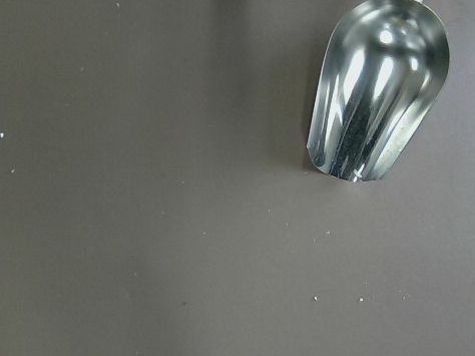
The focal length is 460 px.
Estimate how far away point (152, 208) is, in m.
0.36
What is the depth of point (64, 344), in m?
0.35
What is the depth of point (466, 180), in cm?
40.6
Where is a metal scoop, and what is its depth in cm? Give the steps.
Pixel: (384, 69)
Edge pixels: (332, 36), (448, 62)
Size in pixels = √((448 - 332)² + (62 - 36)²) = 119 px
Physical size ≈ 9.3 cm
Distance from the camera = focal length · physical size / size in pixels = 460 · 9.3 / 119 = 35.9 cm
